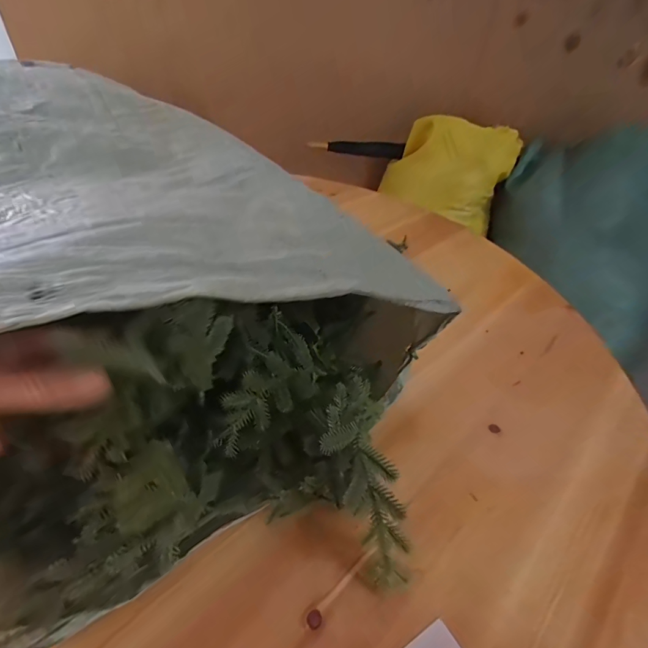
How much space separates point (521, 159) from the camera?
3.962 feet

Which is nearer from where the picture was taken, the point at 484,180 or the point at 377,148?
the point at 484,180

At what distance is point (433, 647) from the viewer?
24.9 centimetres

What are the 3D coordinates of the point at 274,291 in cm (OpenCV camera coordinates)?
(-3.4, -2.2, 25.5)

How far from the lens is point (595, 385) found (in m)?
0.430

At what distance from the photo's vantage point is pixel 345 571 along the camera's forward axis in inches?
10.98

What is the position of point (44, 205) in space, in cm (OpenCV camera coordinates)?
(-20.9, -8.9, 28.3)

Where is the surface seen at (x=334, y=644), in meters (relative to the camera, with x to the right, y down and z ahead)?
(0.007, 0.212, 0.249)

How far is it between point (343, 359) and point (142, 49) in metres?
1.337

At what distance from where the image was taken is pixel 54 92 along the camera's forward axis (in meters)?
0.389

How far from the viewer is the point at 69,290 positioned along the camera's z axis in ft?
0.657

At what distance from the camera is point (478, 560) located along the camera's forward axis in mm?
291

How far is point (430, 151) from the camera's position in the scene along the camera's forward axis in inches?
43.75

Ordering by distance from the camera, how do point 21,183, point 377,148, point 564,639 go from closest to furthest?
point 564,639, point 21,183, point 377,148

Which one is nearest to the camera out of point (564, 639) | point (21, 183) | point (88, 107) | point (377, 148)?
point (564, 639)

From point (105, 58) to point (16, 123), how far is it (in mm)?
1149

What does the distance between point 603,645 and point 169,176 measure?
1.620ft

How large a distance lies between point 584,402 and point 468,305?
256mm

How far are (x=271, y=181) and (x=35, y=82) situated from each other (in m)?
0.275

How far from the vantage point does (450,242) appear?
628 millimetres

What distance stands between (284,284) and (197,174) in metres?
0.174

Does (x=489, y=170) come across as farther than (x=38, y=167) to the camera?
Yes

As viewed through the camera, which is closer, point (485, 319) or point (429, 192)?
point (485, 319)
